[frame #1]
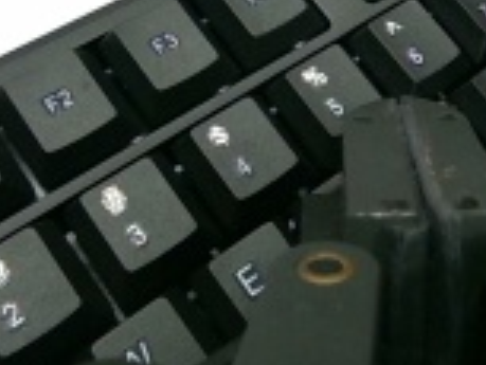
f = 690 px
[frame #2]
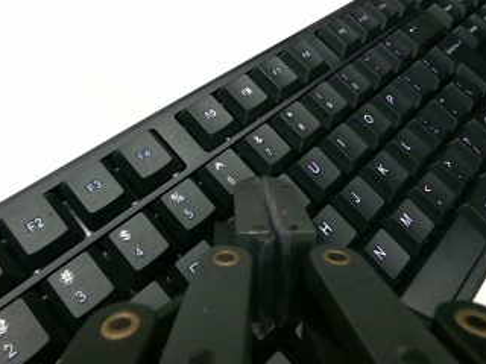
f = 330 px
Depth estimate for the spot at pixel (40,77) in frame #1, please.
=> about 11.2 cm
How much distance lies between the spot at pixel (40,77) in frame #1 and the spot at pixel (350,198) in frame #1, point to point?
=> about 5.8 cm
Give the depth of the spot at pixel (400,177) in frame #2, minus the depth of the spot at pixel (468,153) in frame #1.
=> 4.8 cm
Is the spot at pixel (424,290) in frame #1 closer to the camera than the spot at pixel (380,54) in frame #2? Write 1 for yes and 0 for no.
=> 1
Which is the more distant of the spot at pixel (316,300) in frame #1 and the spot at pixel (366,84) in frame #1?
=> the spot at pixel (366,84) in frame #1
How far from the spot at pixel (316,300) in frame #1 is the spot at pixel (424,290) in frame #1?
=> about 1.8 cm
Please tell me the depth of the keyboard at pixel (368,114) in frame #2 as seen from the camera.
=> about 14.1 cm
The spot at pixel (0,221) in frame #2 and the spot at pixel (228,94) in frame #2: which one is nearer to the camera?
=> the spot at pixel (0,221) in frame #2
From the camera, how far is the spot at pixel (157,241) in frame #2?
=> about 9.8 cm
